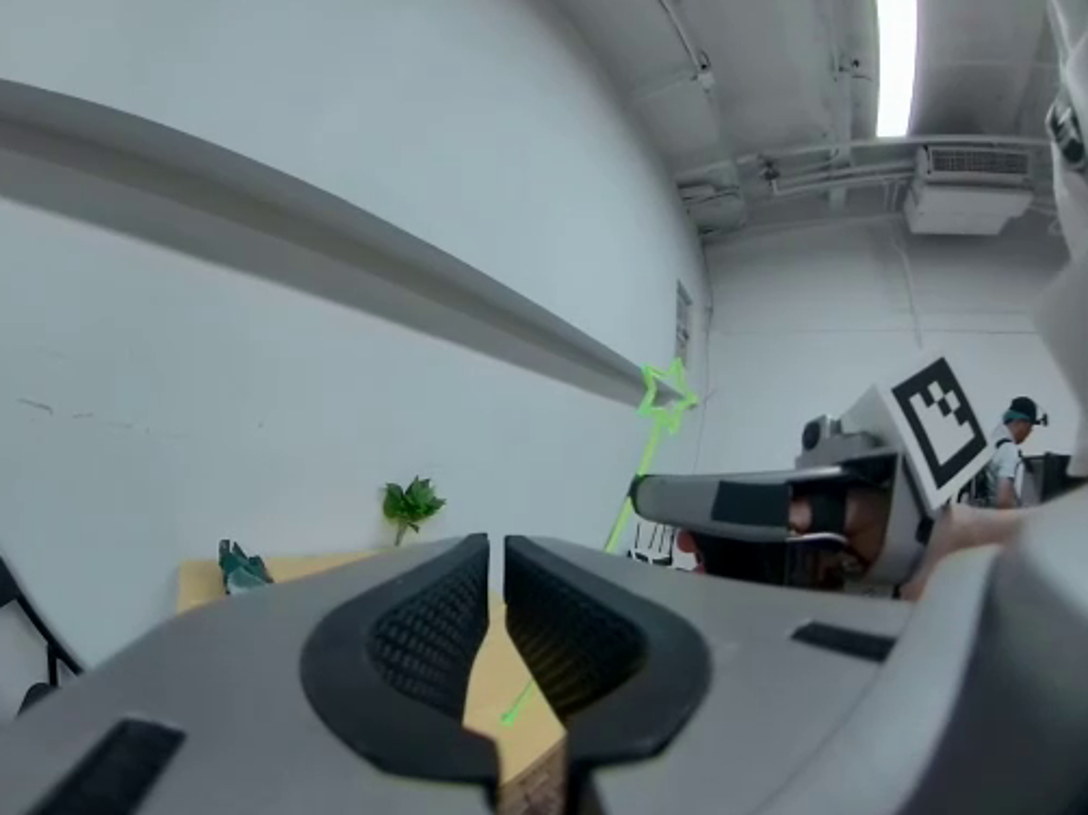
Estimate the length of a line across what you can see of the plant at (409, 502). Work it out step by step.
Actual size ~ 14.9 cm
Endpoints: (386, 518), (432, 488)
Size in pixels = sqrt((432 - 386)**2 + (518 - 488)**2) = 55 px
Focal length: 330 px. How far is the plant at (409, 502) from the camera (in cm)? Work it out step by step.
Distance from the camera = focal length * actual size / size in pixels = 330 * 14.9 / 55 = 89.4 cm
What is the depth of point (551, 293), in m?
1.040
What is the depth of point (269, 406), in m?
0.625
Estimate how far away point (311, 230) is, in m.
0.670
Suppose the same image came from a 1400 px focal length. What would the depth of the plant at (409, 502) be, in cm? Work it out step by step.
Distance from the camera = focal length * actual size / size in pixels = 1400 * 14.9 / 55 = 379.3 cm
